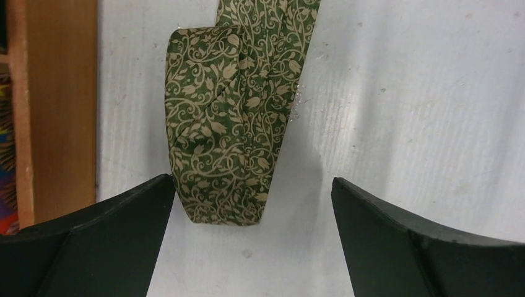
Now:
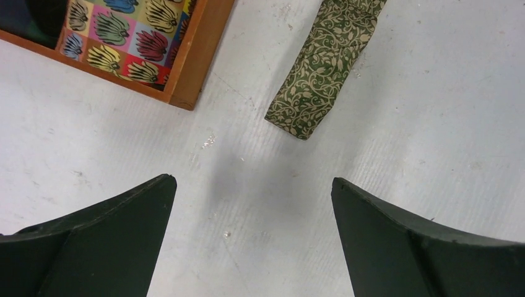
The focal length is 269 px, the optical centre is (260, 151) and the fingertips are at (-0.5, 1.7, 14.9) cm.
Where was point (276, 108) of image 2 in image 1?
[190, 214]
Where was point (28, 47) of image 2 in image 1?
out of view
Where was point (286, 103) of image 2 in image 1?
[192, 203]
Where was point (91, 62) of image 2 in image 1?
out of view
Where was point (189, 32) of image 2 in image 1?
[22, 153]
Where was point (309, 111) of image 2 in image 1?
[223, 197]
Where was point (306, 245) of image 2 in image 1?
out of view
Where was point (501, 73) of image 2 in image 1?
[475, 70]
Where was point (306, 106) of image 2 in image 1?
[214, 194]
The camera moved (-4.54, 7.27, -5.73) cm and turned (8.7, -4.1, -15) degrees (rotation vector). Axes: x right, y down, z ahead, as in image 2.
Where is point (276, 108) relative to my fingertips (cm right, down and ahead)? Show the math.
In image 1: (190, 214)
Lens distortion: small
With the camera's turn undone = (190, 214) rotated by (-8.7, 4.1, 15) degrees = (188, 238)
Shift in y = 238 − 108 = 130 px
Pixels from centre = 238 − 151 = 87 px
Depth = (focal length × move down − pixels from centre × move ahead) ÷ shift = (269 × 7.27 − 87 × (-5.73)) ÷ 130 = (1955.63 − (-498.51)) ÷ 130 = 2454.14 ÷ 130 = 18.9 cm
Right of the camera = (x − centre x) × depth ÷ focal length = (276 − 260) × 18.9 ÷ 269 = 1.1 cm
Down from the camera = (y − centre y) × depth ÷ focal length = (108 − 151) × 18.9 ÷ 269 = -3.0 cm
From the fingertips = (right, down, depth) − fingertips = (1.1, -3.0, 18.9) − (-0.5, 1.7, 14.9) = (1.6, -4.7, 4.0) cm
Between the fingers? no
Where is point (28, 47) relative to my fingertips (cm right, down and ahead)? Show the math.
In image 1: out of view, so can't triangulate
Estimated depth ≈ 18.8 cm
Right of the camera ≈ -16.5 cm
Down from the camera ≈ -7.4 cm
From the fingertips = (right, down, depth) − fingertips = (-16.5, -7.4, 18.8) − (-0.5, 1.7, 14.9) = (-16.0, -9.1, 3.9) cm
Between the fingers? no
